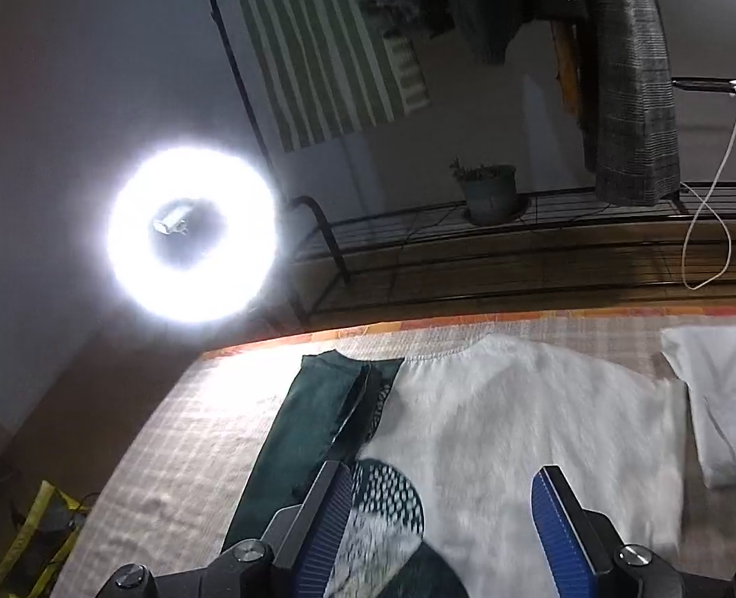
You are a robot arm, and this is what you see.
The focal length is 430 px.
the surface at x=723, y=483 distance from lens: 23 cm.
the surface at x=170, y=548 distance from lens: 41 cm.
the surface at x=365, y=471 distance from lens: 41 cm.
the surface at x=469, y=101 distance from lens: 129 cm.
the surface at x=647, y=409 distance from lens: 33 cm.
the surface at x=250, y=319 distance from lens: 77 cm.
